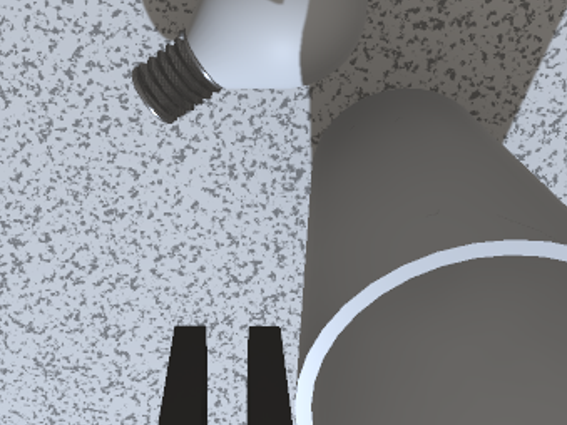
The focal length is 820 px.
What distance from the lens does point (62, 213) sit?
0.772ft

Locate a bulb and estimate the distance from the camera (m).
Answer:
(261, 20), 0.170 m

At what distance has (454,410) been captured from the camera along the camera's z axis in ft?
0.641

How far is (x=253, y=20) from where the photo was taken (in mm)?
171

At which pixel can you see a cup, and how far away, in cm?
[469,343], 20.9 cm

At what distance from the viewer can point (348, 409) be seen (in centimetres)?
18.3

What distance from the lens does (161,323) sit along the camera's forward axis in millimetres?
258

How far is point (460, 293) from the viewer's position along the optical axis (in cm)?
22.1

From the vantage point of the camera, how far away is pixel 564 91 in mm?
224
